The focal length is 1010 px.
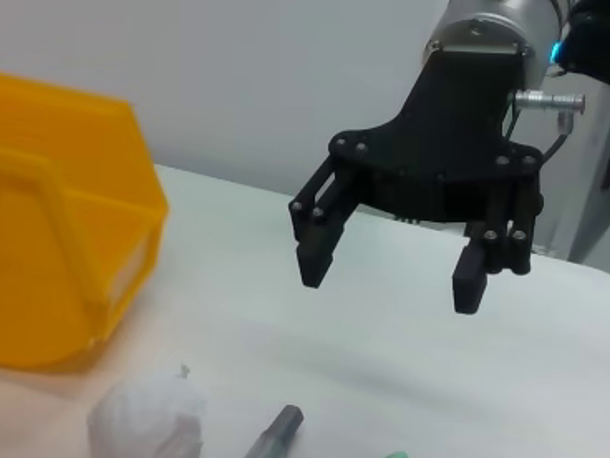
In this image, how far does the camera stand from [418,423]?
556 mm

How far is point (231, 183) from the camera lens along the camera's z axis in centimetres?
87.2

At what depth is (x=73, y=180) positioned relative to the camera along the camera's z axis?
0.595 meters

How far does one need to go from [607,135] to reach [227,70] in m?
1.334

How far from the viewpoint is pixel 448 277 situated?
76.9 centimetres

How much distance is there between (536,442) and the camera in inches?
22.31

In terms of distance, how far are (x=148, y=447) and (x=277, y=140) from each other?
51.8 cm

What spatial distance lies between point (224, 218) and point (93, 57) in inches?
8.46

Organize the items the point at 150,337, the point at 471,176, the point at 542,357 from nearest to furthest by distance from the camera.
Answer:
the point at 471,176 < the point at 150,337 < the point at 542,357

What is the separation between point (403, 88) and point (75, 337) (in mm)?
474

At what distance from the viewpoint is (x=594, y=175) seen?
6.784ft

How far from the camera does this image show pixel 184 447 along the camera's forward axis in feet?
1.404

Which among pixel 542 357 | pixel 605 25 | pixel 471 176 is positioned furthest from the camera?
pixel 605 25

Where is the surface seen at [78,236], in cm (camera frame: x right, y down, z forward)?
(-10.7, 0.4, 47.4)

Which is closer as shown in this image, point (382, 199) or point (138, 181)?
point (382, 199)

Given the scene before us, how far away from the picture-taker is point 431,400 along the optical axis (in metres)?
0.583

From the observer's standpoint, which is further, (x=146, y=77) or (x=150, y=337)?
(x=146, y=77)

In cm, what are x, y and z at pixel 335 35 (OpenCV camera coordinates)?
(2.7, -16.8, 87.4)

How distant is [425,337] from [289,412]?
17.3 cm

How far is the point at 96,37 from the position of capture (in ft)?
2.885

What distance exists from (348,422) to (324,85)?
416mm

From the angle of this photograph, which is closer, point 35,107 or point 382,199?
point 382,199

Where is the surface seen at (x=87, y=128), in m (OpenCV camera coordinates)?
(-0.128, -0.059, 0.583)
